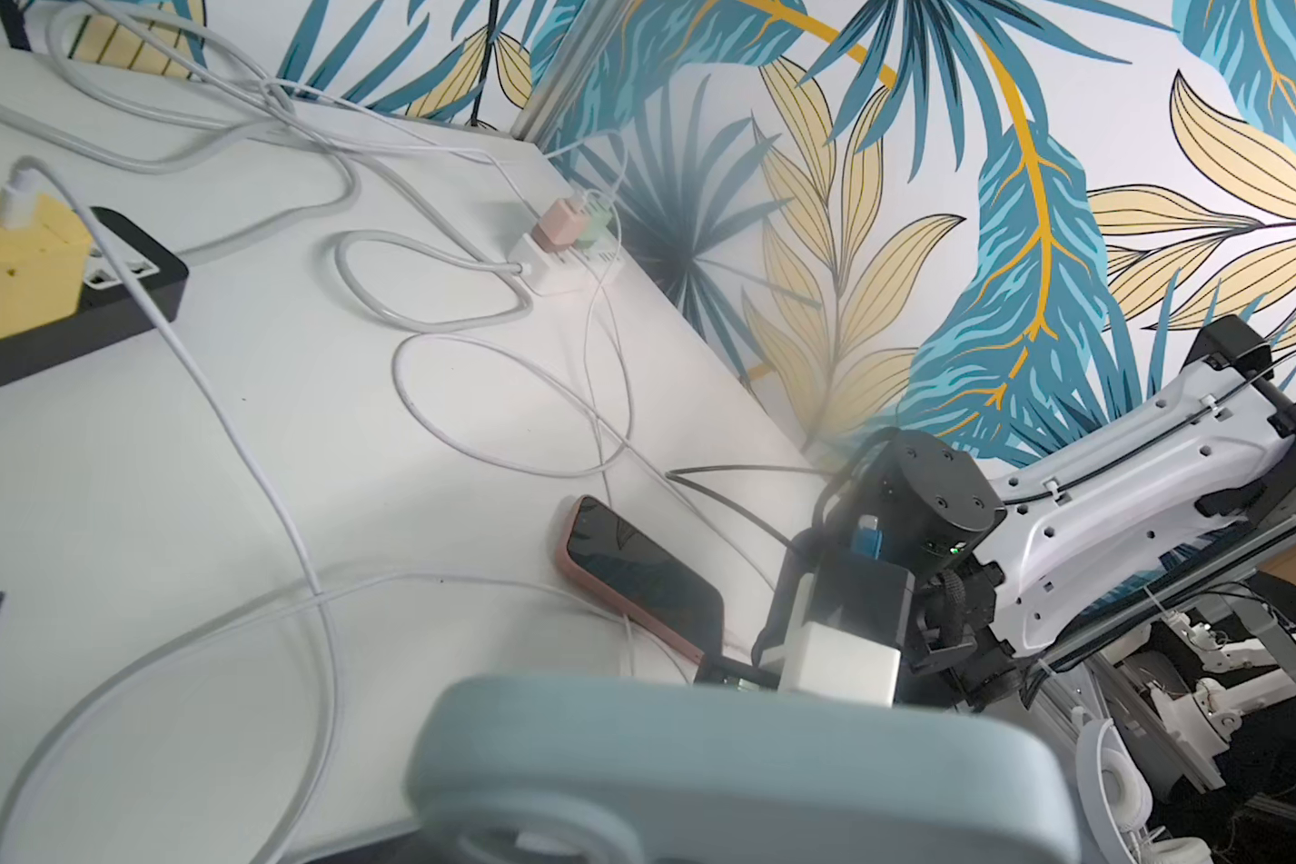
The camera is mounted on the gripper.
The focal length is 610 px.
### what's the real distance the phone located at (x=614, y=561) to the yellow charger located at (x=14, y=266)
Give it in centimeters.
31.9

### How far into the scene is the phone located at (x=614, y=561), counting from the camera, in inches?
17.7

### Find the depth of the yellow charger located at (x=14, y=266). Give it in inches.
9.1

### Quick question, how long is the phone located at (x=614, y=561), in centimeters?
15.0

